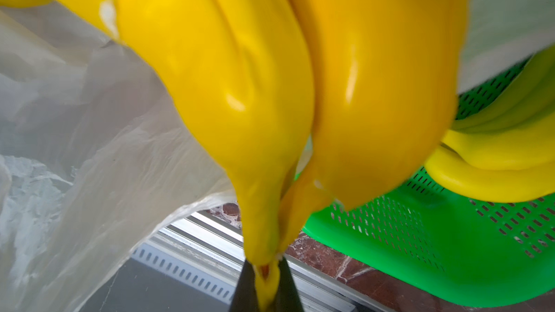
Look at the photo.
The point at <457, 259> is 0.07 m above the table.
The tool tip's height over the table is 0.19 m.
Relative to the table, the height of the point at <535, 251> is 0.09 m.
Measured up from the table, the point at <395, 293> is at 0.00 m.
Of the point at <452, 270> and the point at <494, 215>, the point at <452, 270> is higher.
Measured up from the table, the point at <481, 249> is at 0.07 m.
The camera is 0.26 m above the table.
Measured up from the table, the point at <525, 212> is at 0.06 m.
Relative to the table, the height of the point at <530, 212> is 0.06 m.
